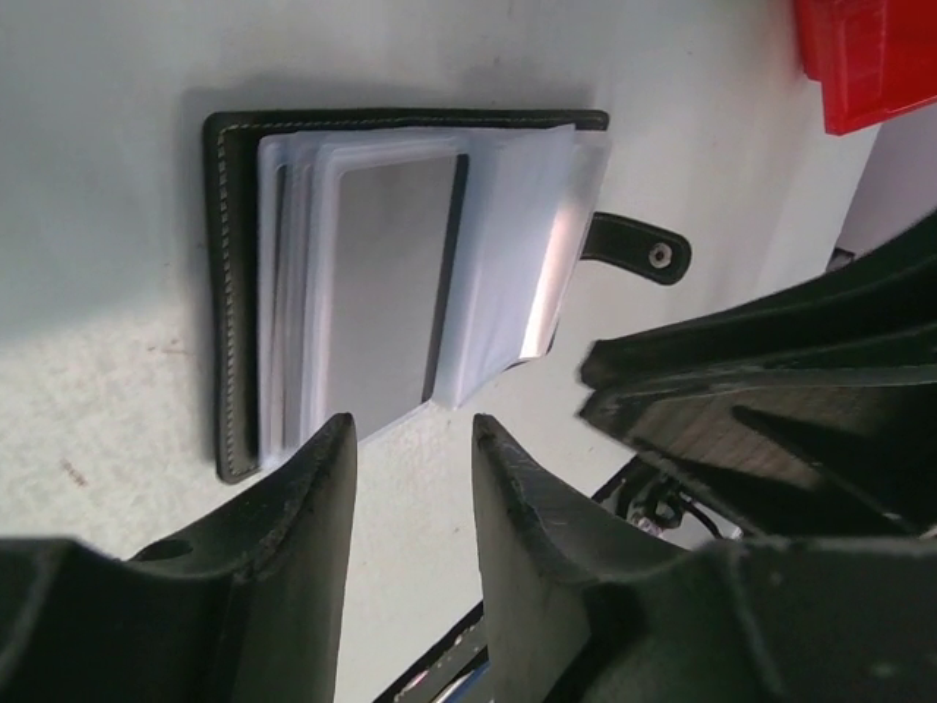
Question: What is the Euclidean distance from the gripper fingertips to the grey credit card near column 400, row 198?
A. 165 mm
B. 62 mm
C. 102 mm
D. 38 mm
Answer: B

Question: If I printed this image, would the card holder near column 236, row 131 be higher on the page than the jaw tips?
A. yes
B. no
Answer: A

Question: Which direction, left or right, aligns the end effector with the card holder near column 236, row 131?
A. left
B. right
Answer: A

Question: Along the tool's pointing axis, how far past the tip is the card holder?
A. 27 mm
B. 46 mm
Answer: B

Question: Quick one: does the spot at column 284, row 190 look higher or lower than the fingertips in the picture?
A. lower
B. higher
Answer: B

